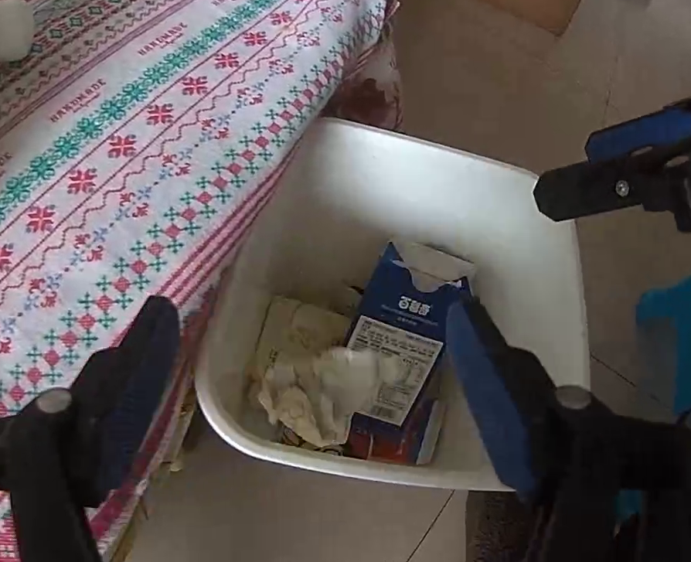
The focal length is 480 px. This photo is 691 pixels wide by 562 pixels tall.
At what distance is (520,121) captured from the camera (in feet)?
2.520

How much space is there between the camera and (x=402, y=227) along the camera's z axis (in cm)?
39.2

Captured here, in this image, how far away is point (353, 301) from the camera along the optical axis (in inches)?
19.06

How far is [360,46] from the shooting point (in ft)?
0.968

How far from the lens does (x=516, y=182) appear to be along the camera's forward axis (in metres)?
0.330

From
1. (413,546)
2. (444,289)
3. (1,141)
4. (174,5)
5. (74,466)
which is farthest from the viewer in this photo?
(413,546)

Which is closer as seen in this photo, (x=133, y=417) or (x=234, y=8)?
(x=133, y=417)

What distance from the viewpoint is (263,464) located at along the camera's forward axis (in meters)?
0.452

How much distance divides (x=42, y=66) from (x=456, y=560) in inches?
22.72

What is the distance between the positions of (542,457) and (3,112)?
0.294 m

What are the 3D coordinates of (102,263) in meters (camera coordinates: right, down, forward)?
(-0.105, -0.004, 0.188)

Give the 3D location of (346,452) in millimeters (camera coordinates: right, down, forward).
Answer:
(3, 162, 427)

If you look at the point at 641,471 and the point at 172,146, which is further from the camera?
the point at 172,146

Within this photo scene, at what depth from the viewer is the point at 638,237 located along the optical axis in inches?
27.87

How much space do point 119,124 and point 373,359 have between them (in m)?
0.293

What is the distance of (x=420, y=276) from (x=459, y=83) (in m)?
0.525

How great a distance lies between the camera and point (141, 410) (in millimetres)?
87

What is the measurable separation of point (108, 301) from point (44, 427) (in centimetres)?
12.5

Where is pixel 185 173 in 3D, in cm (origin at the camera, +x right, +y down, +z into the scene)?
(-7.7, -5.0, 21.5)

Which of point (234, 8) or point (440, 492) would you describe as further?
point (440, 492)

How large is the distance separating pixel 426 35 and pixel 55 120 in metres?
0.795

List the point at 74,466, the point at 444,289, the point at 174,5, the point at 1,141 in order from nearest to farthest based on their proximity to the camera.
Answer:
the point at 74,466 < the point at 1,141 < the point at 174,5 < the point at 444,289

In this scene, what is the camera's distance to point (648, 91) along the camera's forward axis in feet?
3.171
